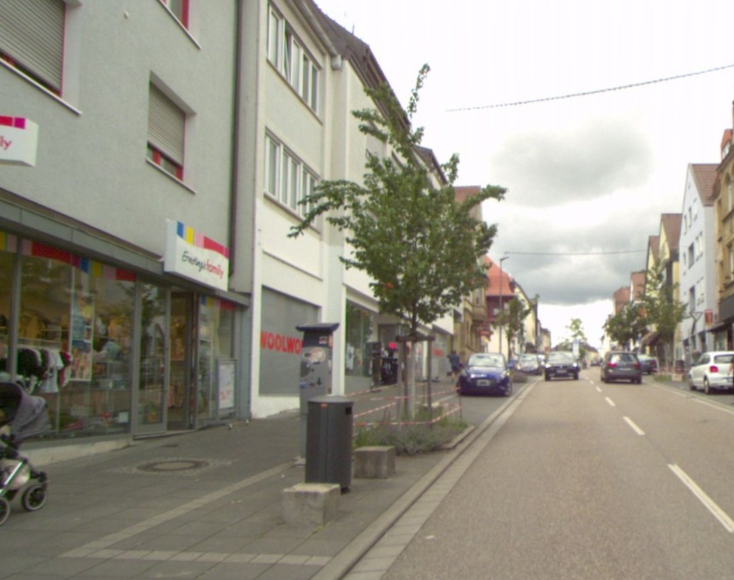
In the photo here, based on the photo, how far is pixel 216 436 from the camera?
12.6 meters

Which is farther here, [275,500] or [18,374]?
[18,374]

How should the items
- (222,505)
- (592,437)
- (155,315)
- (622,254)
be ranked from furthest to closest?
(622,254) > (155,315) > (592,437) > (222,505)

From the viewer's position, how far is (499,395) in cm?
2011

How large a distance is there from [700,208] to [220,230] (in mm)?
33292

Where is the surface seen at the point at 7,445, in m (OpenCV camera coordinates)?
(-2.91, 1.40, 6.48)

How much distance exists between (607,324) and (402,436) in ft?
155

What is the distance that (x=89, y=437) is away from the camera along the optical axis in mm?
10395

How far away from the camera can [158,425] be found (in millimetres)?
11510

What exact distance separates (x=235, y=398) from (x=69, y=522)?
258 inches

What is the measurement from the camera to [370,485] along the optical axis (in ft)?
25.0

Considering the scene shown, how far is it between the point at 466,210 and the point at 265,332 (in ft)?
20.8

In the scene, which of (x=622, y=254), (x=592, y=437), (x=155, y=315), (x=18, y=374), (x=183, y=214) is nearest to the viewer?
(x=18, y=374)

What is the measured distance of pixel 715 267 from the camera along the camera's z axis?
1361 inches

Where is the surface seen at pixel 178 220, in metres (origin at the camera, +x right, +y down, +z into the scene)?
(-3.03, -1.15, 12.75)

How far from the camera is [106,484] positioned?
8.61 m

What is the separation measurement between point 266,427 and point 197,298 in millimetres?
3034

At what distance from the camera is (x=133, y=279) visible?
11.0 m

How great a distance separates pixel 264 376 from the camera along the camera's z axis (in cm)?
1512

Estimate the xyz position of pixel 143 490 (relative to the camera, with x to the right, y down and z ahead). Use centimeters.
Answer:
(-241, 237, 818)

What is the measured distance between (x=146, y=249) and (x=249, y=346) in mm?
3349

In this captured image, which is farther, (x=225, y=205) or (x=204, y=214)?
(x=225, y=205)

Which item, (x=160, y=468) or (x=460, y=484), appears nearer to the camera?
(x=460, y=484)
